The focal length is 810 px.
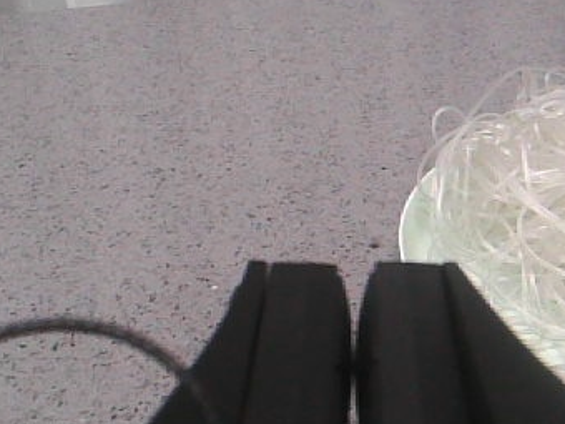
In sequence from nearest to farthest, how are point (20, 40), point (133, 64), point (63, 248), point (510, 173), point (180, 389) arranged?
1. point (180, 389)
2. point (510, 173)
3. point (63, 248)
4. point (133, 64)
5. point (20, 40)

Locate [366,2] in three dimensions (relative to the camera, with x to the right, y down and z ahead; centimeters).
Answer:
(6.8, -17.0, 64.8)

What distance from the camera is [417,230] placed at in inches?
15.19

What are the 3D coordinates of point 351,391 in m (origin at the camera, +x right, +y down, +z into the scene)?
(0.008, 0.020, 0.096)

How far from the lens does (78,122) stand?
519mm

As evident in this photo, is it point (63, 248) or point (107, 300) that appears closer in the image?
point (107, 300)

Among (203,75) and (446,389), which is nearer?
(446,389)

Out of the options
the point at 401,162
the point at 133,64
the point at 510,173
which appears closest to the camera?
the point at 510,173

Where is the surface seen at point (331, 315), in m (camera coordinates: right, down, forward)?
(0.006, 0.013, 0.104)

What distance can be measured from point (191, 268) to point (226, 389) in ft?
1.029

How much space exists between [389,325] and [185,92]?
18.00 inches

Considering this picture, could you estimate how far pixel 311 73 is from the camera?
0.554m

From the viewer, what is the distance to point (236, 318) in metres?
0.101

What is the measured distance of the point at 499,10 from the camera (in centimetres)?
62.0

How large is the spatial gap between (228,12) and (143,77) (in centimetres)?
11.6

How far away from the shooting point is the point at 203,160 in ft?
1.556

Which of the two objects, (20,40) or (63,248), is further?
(20,40)

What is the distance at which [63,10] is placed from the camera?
0.664 m

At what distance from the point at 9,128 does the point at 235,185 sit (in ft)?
0.527

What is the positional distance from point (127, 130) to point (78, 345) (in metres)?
0.178

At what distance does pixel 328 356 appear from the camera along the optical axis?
95mm

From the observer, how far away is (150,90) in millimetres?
548
